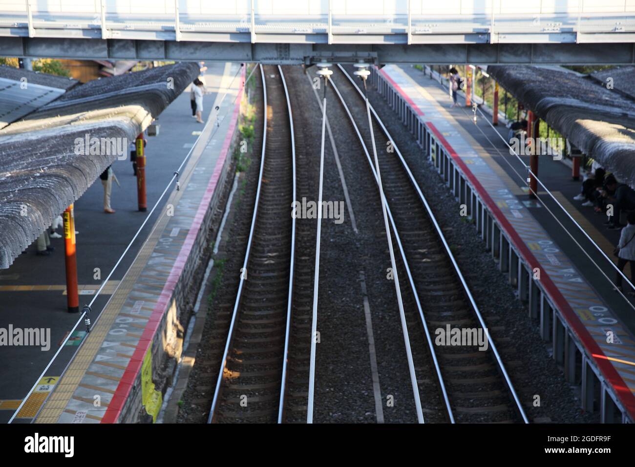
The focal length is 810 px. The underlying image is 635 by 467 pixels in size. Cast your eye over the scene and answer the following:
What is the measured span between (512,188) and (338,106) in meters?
12.4

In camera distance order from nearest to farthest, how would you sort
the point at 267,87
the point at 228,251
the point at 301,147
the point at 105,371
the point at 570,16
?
the point at 105,371, the point at 570,16, the point at 228,251, the point at 301,147, the point at 267,87

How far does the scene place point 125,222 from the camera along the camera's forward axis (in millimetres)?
16969

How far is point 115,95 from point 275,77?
18861mm

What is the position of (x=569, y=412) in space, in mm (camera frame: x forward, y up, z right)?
(10734, -2372, 3351)

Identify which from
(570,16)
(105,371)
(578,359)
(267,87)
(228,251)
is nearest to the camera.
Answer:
(105,371)

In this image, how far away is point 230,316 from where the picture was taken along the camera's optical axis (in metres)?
14.1

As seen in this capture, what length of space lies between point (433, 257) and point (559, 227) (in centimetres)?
255

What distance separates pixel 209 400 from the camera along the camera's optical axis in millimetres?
11297

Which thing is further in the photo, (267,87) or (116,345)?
(267,87)

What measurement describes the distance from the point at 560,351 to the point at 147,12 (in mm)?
9653

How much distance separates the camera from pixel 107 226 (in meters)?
16.8

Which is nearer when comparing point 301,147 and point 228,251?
point 228,251

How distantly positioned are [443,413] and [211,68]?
2931cm

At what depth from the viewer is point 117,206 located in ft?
59.6

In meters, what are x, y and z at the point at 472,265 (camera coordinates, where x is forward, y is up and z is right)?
(16.11, -0.63, 3.09)

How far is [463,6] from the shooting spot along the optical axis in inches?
585

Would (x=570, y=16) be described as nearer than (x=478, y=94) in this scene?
Yes

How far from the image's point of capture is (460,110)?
2728 centimetres

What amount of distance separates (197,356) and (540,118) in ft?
27.6

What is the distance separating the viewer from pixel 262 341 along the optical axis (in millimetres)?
13047

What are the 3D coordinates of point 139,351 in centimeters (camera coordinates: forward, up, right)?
(1109, -163, -244)

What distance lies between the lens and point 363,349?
12781 mm
